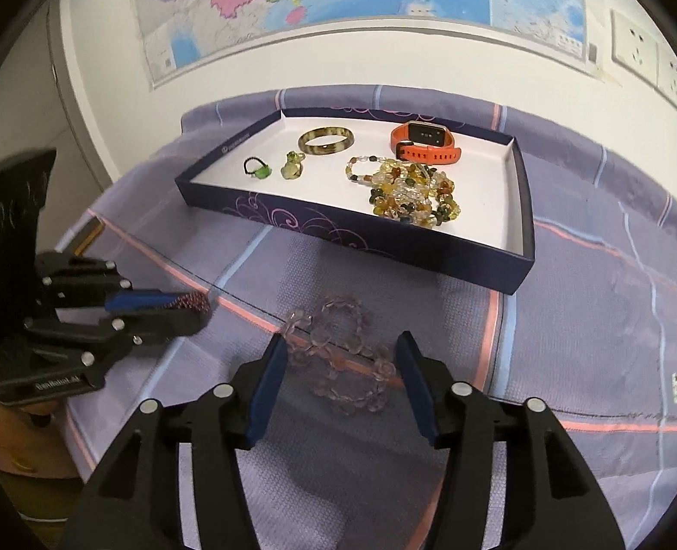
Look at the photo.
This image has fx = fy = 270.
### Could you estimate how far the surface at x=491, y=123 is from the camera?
From the viewpoint of this photo, the surface at x=491, y=123 is 25.7 cm away.

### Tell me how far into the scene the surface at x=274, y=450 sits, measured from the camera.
The surface at x=274, y=450 lies at roughly 9.8 cm from the camera.

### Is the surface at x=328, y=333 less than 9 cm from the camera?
no

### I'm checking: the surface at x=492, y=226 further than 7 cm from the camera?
yes

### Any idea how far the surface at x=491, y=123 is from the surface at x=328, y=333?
Between the surface at x=491, y=123 and the surface at x=328, y=333, the distance is 32.5 cm.

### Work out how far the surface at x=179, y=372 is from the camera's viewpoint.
The distance from the camera to the surface at x=179, y=372 is 12.6 cm.

